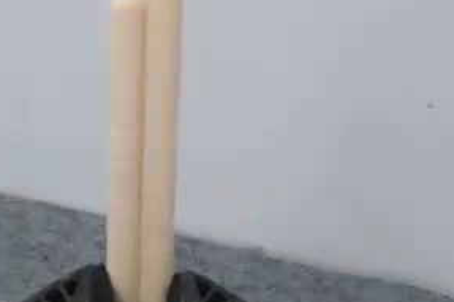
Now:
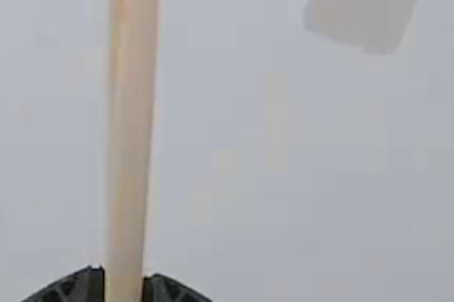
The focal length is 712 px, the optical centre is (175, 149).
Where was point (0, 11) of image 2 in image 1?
out of view
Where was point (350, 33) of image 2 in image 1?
out of view
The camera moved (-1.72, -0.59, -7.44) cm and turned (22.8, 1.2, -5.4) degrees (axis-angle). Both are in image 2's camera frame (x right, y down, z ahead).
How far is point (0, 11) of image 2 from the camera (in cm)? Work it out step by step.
Match in image 1: out of view, so can't triangulate
Depth by eye ≈ 46.1 cm
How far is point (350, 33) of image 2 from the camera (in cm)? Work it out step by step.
Match in image 1: out of view, so can't triangulate
Depth by eye ≈ 42.3 cm
